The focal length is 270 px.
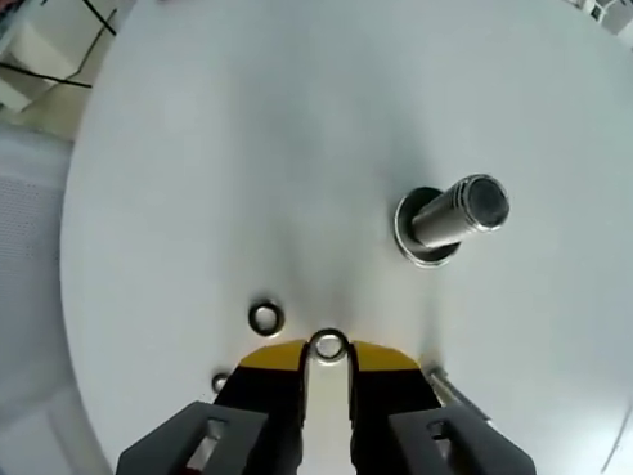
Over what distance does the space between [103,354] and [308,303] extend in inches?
6.16

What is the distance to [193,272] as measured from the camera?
140 millimetres

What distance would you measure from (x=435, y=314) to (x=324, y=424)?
0.283ft

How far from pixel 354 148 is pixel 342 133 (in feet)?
0.038

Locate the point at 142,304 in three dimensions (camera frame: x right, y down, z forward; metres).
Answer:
(-0.107, 0.042, 0.140)

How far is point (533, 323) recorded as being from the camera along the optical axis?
126 mm

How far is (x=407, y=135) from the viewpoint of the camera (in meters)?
0.143

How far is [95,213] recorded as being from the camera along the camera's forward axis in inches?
5.86

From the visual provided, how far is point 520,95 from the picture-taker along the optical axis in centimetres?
14.3

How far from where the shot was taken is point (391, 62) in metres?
0.149

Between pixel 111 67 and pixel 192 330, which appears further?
pixel 111 67

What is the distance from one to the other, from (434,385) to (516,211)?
0.113 m

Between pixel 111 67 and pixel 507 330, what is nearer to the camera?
pixel 507 330

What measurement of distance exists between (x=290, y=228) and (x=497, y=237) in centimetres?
11.9

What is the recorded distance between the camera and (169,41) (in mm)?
163

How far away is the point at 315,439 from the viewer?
4.96 inches

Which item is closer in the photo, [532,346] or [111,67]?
[532,346]

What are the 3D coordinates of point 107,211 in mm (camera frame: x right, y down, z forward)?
(-145, -16, 148)

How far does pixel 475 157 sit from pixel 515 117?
0.058m

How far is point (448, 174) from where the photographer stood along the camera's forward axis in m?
0.139

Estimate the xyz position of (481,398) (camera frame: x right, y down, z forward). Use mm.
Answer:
(100, 100, 123)
